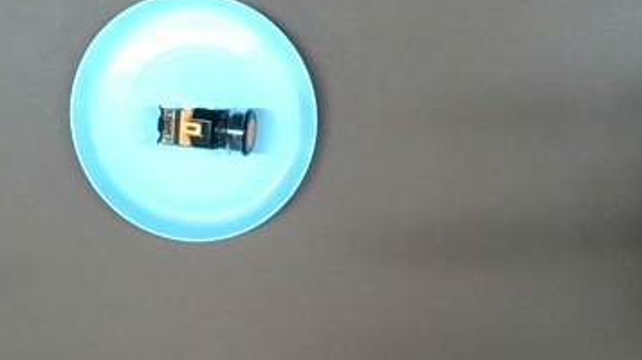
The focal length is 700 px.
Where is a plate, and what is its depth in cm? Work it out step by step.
Pixel: (130, 182)
Edge pixels: (69, 117), (318, 117)
Span in the image = 318 - 69 = 249 px
Actual span: about 18.6 cm
Depth = focal length * actual span / span in the image = 700 * 18.6 / 249 = 52.3 cm
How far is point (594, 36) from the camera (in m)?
0.514
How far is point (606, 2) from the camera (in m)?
0.509
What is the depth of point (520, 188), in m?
0.541
